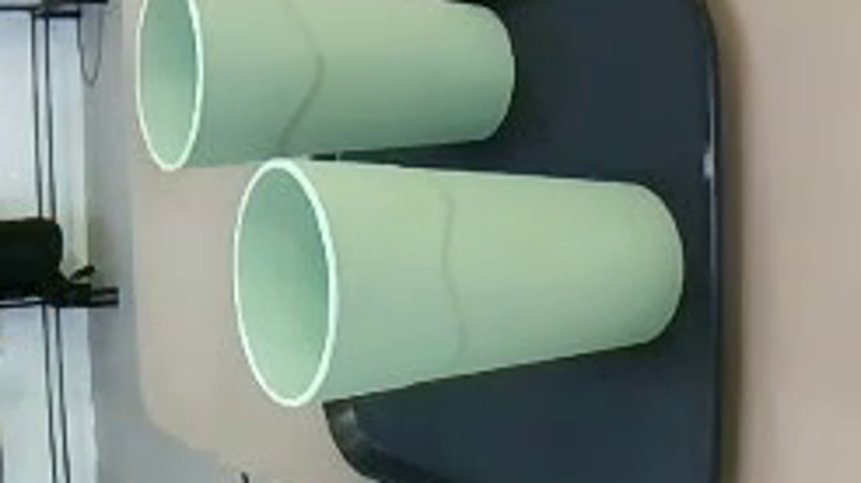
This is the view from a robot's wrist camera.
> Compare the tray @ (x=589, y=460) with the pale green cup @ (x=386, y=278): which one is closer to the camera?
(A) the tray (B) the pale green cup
(B) the pale green cup
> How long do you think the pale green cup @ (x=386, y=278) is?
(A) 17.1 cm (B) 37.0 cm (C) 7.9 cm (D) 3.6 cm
(A) 17.1 cm
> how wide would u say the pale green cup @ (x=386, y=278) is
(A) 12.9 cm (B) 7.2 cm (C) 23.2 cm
(B) 7.2 cm
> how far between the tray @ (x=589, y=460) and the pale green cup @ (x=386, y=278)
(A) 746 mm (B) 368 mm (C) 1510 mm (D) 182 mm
(D) 182 mm
